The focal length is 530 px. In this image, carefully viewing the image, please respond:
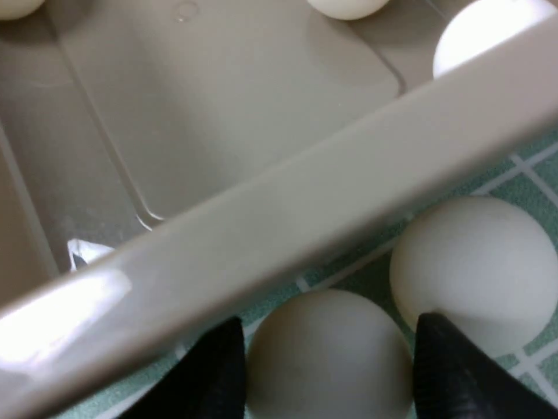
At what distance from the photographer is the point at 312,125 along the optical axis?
0.562 feet

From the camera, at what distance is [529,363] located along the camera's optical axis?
5.30 inches

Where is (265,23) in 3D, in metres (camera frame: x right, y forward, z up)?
(-0.005, 0.196, 0.068)

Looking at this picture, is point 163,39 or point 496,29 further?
point 163,39

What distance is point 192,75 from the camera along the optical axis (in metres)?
0.19

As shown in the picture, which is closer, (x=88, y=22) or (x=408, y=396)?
(x=408, y=396)

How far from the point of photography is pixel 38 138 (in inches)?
7.35

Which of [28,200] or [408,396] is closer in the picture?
[408,396]

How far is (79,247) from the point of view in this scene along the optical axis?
0.541 ft

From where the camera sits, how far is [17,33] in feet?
0.71

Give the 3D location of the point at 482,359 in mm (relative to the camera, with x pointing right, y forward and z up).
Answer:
(36, 90, -26)

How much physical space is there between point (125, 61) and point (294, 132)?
0.237 feet

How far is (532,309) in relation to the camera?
0.11m

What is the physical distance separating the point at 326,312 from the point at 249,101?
3.71 inches

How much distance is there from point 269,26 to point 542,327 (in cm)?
13.8

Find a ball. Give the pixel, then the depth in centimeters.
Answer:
(330, 367), 10.2 centimeters

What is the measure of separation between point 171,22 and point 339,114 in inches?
3.08

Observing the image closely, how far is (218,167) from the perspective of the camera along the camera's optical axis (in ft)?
0.56
